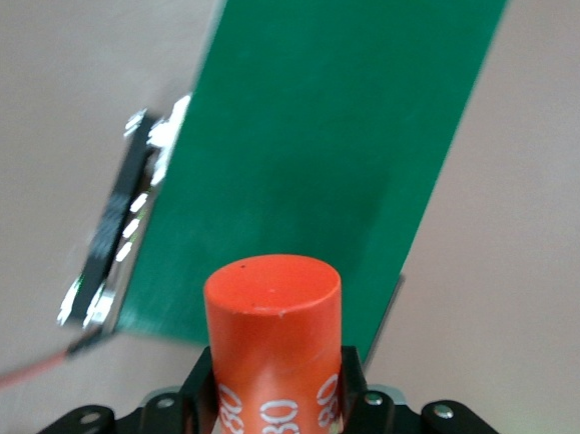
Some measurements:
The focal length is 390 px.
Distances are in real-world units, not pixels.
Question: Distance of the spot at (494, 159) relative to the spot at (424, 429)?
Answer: Around 27.0 centimetres, point to point.

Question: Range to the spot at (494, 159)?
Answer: Its depth is about 31.5 centimetres.

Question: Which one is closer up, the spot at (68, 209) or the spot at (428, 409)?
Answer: I'd say the spot at (428, 409).

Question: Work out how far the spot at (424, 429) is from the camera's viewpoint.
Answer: Looks like 10.5 centimetres.

